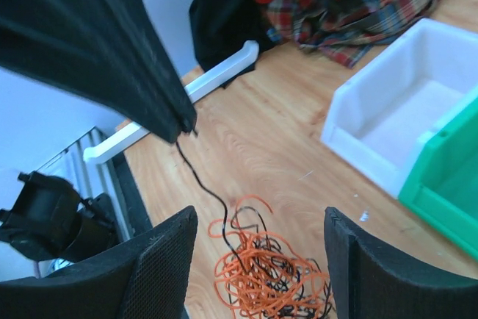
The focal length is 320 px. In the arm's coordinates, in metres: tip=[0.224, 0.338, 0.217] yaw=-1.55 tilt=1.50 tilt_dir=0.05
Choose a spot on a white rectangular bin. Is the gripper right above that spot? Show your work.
White rectangular bin: at (407, 93)
Going straight down, the gripper lands at: (339, 310)
Offset right in the picture ≈ 0.122 m
Offset up in the picture ≈ 0.257 m
Picture right, in the arm's axes = (cos(yaw), sin(yaw)) = (cos(-1.55), sin(-1.55)) = (0.021, -1.000)
Picture up, in the arm's axes = (-sin(yaw), cos(yaw)) = (1.000, 0.021)
Move = offset right * picture right + offset up * picture up = 0.122 * (0.021, -1.000) + 0.257 * (1.000, 0.021) = (0.260, -0.117) m
New position = tip + move = (0.224, 0.338) + (0.260, -0.117) = (0.484, 0.221) m
Length of the move = sqrt(0.260^2 + (-0.117)^2) = 0.285 m
Lined up (within 0.02 m)? 0.285 >= 0.02, so no
